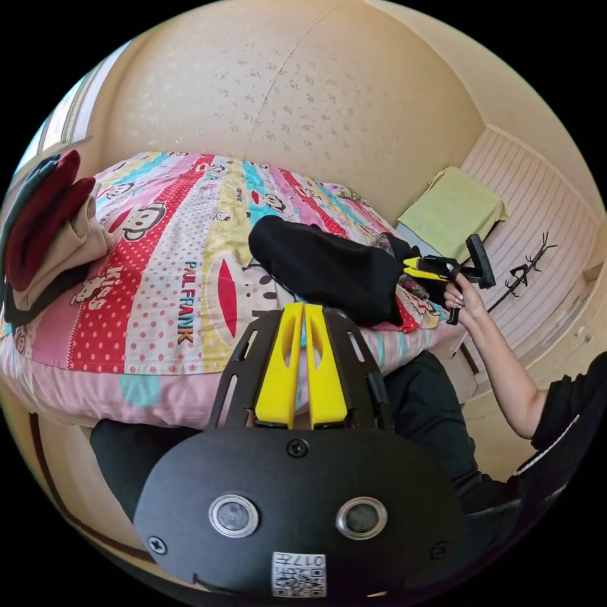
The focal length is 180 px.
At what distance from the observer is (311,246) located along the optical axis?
0.375 metres

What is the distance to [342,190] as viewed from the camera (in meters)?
1.624

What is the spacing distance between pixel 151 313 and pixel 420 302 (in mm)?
945

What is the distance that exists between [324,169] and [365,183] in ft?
1.975

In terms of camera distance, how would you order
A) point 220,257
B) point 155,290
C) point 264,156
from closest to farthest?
point 155,290, point 220,257, point 264,156

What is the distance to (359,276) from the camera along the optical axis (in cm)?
43.9

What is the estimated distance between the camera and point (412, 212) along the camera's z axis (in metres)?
2.274

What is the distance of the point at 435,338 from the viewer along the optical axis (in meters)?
0.647

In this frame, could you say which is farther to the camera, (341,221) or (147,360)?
(341,221)

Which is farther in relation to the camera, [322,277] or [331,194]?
[331,194]

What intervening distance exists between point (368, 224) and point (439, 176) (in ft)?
7.004

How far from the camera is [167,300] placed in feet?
0.887

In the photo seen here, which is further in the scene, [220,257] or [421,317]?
[421,317]

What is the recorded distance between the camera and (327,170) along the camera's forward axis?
5.388 feet

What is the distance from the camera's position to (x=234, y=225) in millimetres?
527

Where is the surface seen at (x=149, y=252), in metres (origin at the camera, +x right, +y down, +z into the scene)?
(-0.376, -0.139, 0.322)

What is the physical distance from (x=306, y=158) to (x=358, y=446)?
7.147 ft

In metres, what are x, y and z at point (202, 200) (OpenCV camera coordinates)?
(-0.404, -0.432, 0.557)

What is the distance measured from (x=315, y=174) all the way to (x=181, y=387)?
86.06 inches

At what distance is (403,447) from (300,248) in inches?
14.62

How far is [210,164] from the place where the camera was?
0.948m

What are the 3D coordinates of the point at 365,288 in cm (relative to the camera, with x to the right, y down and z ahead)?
(15.0, -5.4, 42.6)

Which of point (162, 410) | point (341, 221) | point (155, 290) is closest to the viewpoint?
point (162, 410)
